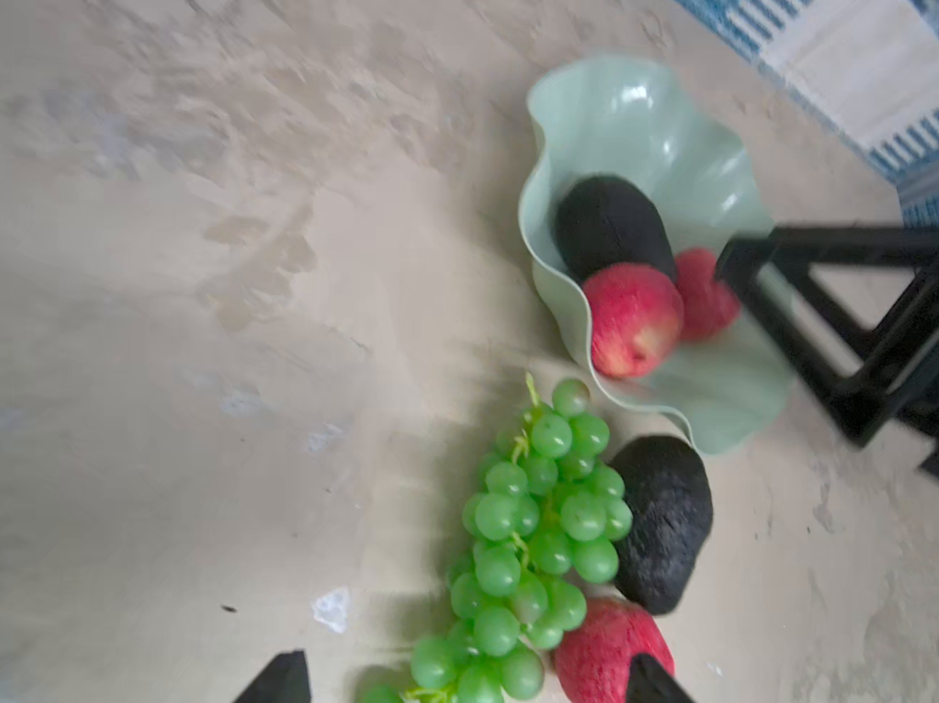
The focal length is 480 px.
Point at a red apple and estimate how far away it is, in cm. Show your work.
Pixel: (633, 296)
Edge pixels: (593, 324), (683, 313)
Size in pixels = √((683 - 593)² + (324 - 313)²) = 91 px
Real size ≈ 4.9 cm
Depth = focal length · real size / size in pixels = 480 · 4.9 / 91 = 25.8 cm
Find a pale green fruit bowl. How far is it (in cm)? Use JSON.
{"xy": [619, 122], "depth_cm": 30.3}
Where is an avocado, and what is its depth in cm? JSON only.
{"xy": [662, 470], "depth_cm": 24.3}
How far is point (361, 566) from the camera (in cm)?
21.3
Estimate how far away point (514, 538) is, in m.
0.214
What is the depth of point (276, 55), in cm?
24.5
